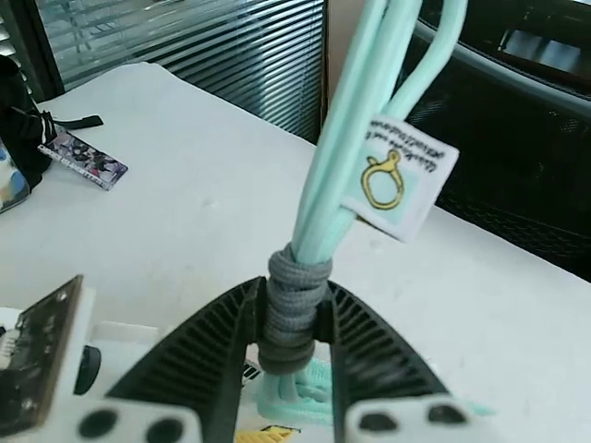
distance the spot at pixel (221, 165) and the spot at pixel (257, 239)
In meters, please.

About 0.153 meters.

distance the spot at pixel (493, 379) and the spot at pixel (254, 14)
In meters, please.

About 0.997 meters.

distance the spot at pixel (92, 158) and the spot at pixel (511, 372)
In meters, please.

About 0.588 meters.

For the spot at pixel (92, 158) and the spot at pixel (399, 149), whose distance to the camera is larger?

The spot at pixel (92, 158).

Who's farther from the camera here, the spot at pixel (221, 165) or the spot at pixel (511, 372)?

The spot at pixel (221, 165).

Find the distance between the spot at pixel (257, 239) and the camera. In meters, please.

About 0.537 meters.

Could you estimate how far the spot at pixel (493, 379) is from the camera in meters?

About 0.443 meters.

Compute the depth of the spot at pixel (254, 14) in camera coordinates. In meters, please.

About 1.073 meters.

